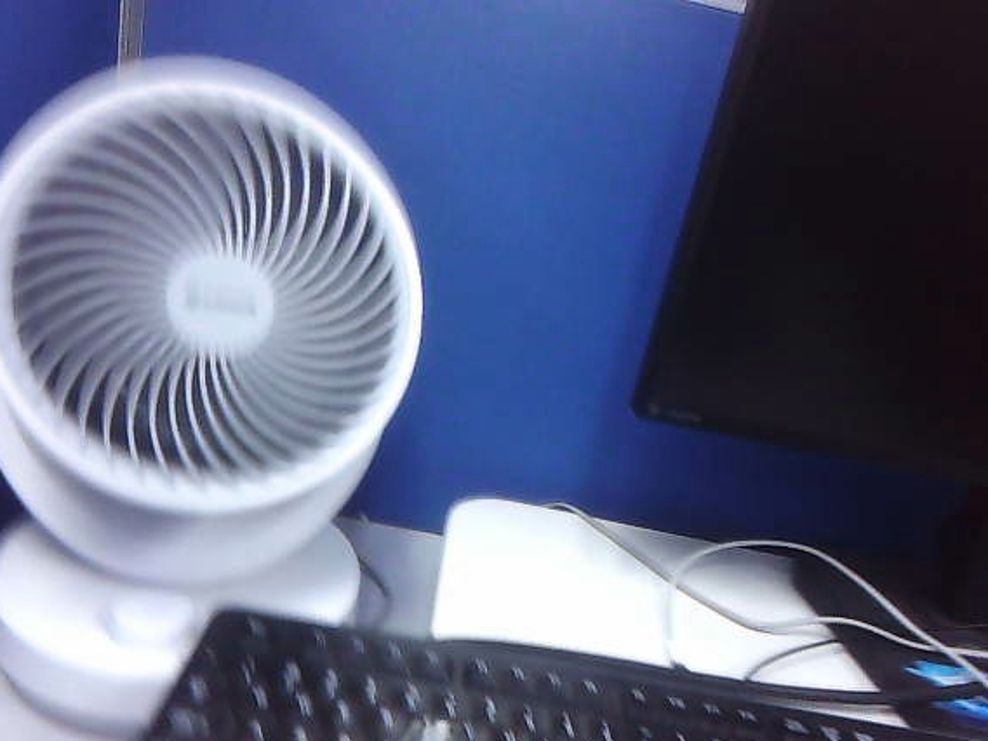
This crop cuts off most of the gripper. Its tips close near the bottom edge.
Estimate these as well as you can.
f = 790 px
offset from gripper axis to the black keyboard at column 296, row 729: Left 86 mm and down 207 mm.
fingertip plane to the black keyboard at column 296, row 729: 172 mm.
